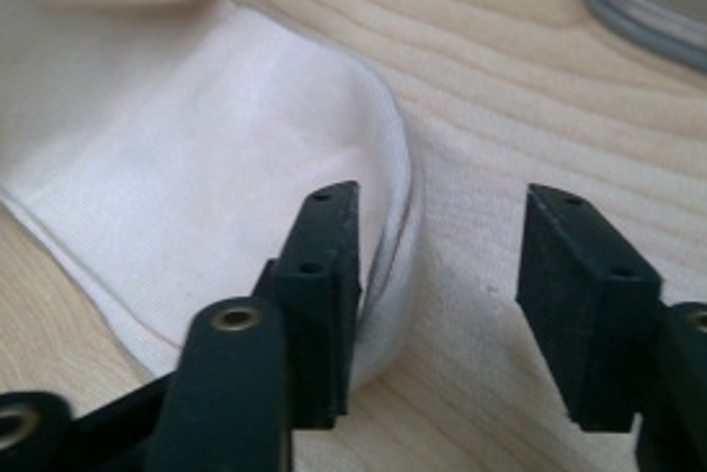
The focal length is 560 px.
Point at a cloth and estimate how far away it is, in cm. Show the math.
Location: (148, 114)
Edges: (36, 234), (230, 2)
Size in the image = sqrt((230 - 36)^2 + (234 - 2)^2) = 302 px
True size ≈ 7.8 cm
Depth = focal length * true size / size in the image = 560 * 7.8 / 302 = 14.5 cm
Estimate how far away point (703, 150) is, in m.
0.133
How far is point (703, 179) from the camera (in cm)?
12.9
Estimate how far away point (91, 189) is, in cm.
13.8
